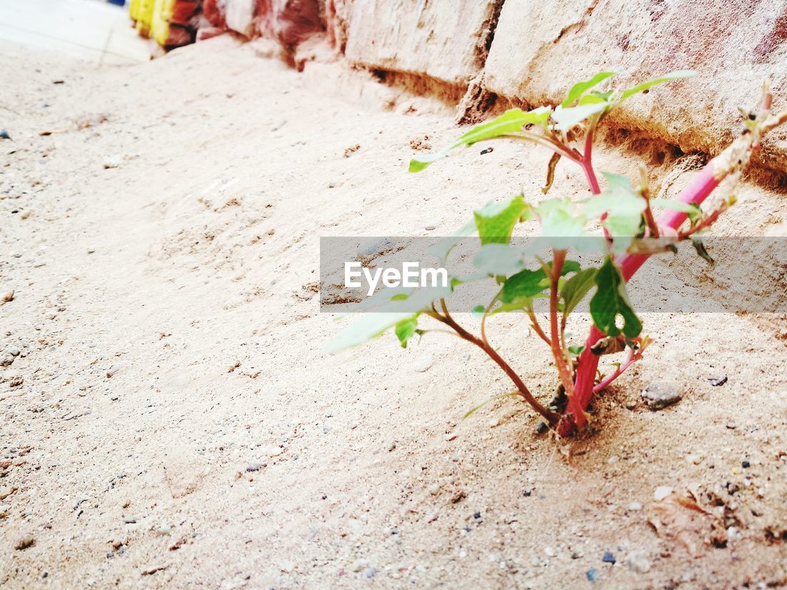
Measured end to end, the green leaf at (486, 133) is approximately 5 centimetres.
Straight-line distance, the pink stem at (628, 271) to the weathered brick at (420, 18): 54 centimetres.
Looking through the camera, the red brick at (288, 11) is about 105 centimetres away.
